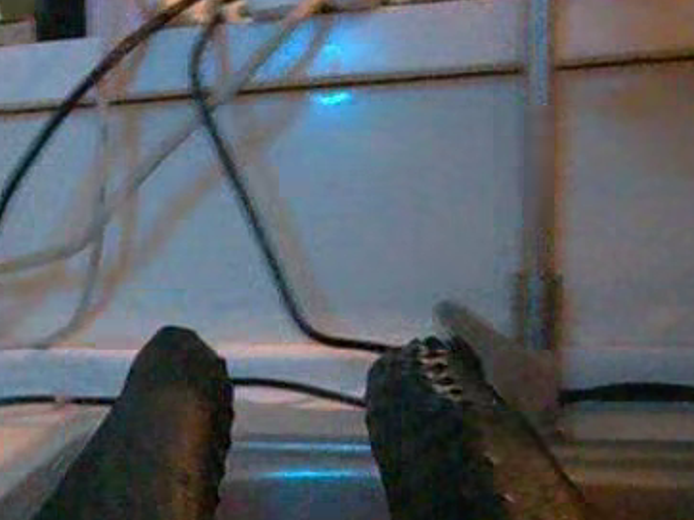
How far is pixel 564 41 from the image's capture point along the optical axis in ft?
1.410

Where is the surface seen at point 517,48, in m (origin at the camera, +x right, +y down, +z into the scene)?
(0.088, -0.111, 0.427)

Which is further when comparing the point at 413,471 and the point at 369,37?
the point at 369,37

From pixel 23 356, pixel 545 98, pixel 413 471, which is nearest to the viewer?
pixel 413 471

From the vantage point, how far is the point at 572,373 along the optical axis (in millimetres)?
486

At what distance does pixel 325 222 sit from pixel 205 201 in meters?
0.077

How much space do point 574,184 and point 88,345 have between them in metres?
0.328

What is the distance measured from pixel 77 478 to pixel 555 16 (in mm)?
406

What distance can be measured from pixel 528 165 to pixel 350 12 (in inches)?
5.14

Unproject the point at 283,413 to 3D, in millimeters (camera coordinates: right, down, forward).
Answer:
(-40, 96, 472)

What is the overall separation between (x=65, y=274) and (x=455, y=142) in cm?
26.5

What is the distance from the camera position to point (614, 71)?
444 mm

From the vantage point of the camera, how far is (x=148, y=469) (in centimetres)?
6.6

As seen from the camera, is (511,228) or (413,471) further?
(511,228)

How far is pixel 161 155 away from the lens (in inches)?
18.43

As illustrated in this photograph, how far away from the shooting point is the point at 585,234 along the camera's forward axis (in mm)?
473

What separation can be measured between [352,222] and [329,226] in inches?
0.56

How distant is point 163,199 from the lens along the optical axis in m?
0.478

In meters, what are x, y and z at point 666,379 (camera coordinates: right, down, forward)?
(0.190, 0.073, 0.482)

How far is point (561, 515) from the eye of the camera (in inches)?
2.64

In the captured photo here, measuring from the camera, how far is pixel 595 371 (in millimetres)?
485

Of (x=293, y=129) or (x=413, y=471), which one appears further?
(x=293, y=129)

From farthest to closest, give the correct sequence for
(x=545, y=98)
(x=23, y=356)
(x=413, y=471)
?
(x=23, y=356), (x=545, y=98), (x=413, y=471)
